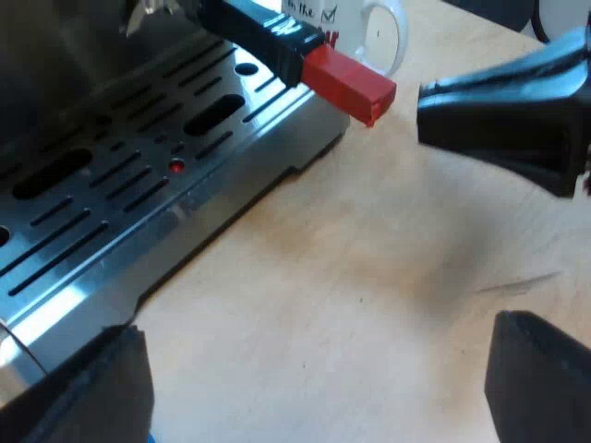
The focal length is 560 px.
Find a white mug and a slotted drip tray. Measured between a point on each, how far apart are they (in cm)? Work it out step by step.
White mug: at (343, 18), depth ≈ 47.5 cm
Slotted drip tray: at (130, 180), depth ≈ 36.0 cm
Offset in the image plane ≈ 20.7 cm
Depth offset = 47.5 - 36.0 = 11.5 cm
Straight-line distance = √(offset in the image plane² + depth offset²) = √(20.7² + 11.5²) = 23.7 cm
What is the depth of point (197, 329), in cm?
35.9
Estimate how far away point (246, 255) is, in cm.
39.9
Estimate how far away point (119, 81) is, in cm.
41.6
